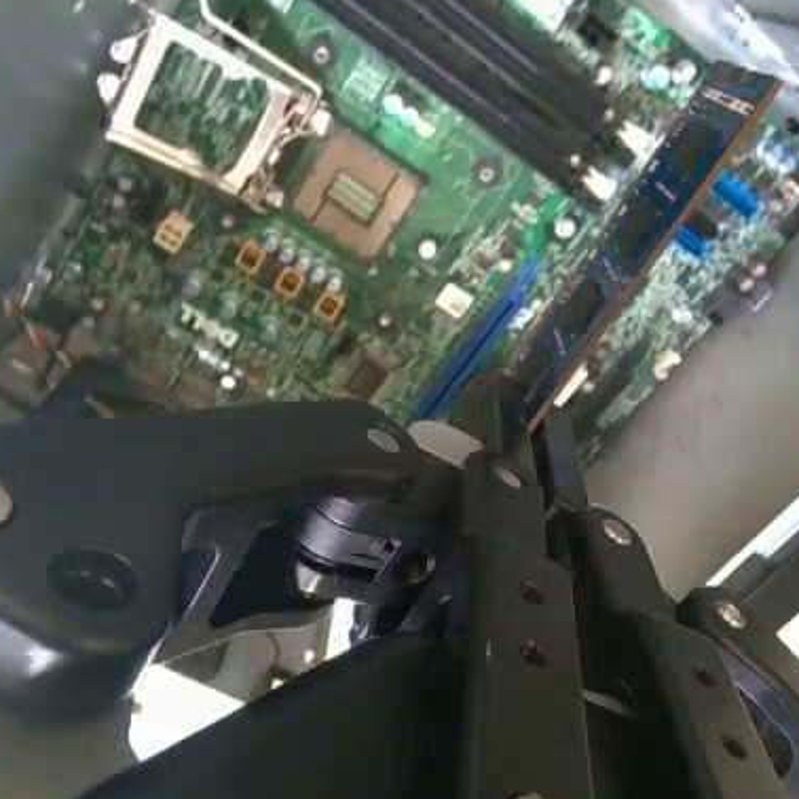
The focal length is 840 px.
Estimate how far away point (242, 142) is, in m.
0.321
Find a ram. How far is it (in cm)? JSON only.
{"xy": [660, 182], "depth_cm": 14.0}
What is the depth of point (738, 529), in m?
0.290
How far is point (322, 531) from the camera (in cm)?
10.7
